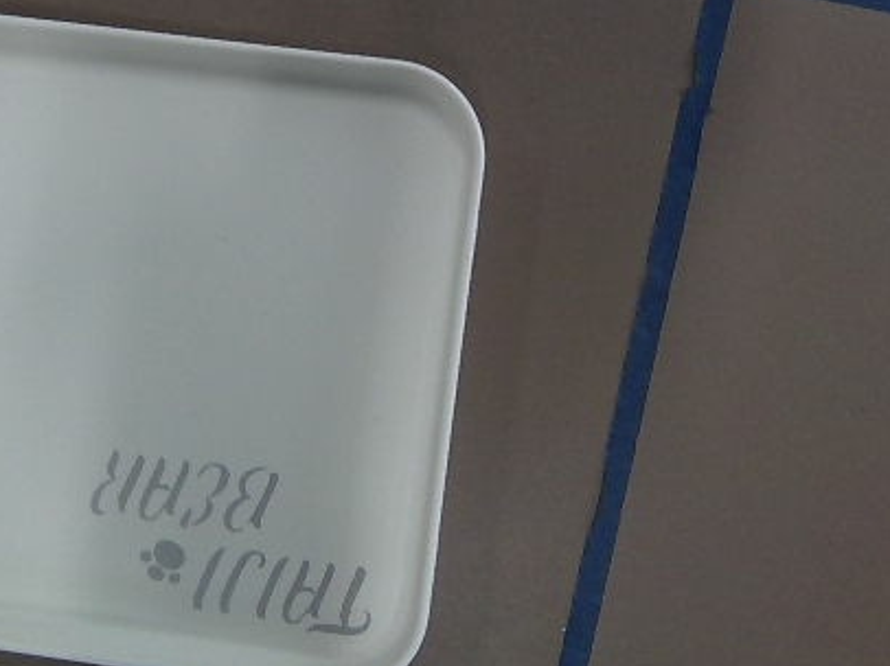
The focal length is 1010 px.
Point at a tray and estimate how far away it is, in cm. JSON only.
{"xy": [69, 320], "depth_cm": 36.7}
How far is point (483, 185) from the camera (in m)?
0.36
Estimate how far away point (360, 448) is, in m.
0.36
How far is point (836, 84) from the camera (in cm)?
35.7
